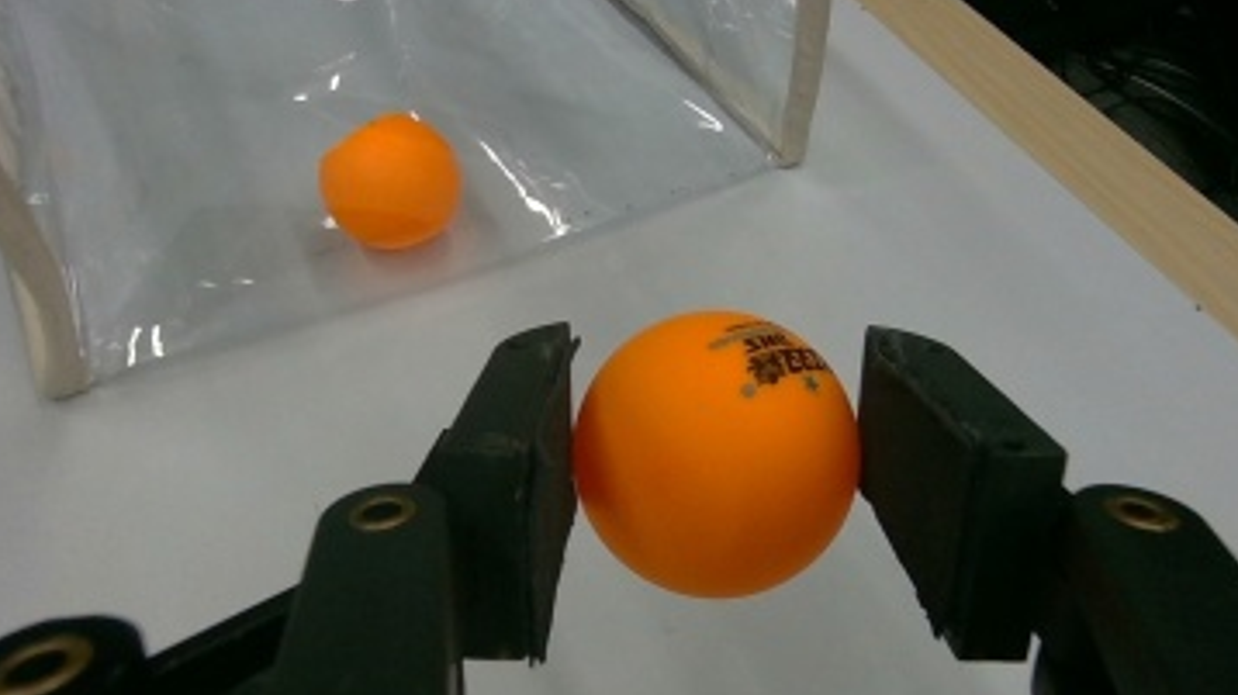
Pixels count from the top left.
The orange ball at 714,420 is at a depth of 3.1 in.
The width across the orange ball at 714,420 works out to 1.3 in.
